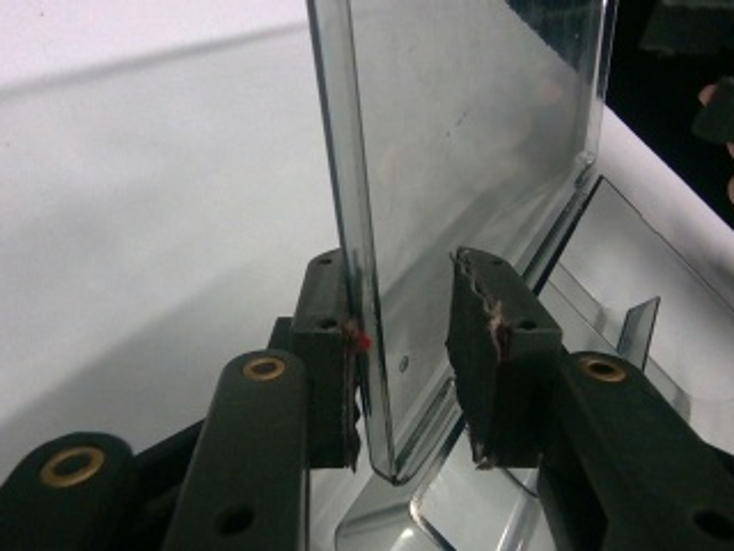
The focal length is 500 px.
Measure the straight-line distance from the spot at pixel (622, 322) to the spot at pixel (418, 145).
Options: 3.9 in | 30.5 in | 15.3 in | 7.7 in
7.7 in
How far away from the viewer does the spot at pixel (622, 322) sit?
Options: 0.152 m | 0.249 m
0.249 m
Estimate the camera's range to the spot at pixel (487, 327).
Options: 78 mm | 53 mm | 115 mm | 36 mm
78 mm
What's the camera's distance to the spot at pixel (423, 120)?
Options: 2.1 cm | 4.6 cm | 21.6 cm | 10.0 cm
10.0 cm
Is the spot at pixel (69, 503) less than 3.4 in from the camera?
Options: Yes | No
Yes
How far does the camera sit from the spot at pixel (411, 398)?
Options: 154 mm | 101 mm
101 mm
